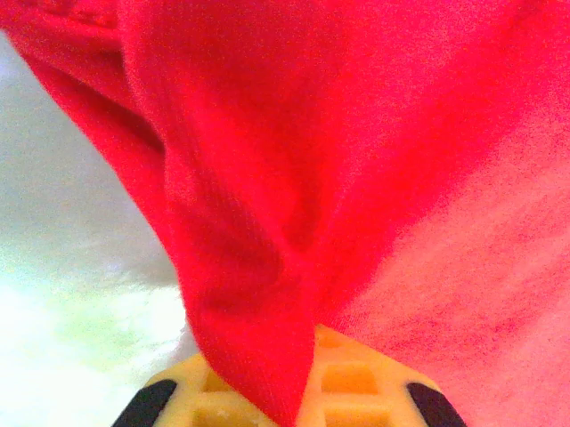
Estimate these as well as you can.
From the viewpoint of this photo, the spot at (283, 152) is 8.9 cm away.
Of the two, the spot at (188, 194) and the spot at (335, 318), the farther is the spot at (335, 318).
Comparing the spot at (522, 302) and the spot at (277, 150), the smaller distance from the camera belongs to the spot at (277, 150).
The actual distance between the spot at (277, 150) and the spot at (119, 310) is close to 6.2 cm.
